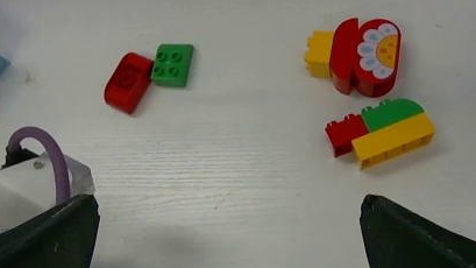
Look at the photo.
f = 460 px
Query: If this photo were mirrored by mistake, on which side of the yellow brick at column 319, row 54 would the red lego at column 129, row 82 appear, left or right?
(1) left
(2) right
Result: (2)
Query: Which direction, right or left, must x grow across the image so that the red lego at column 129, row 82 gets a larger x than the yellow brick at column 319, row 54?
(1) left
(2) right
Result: (1)
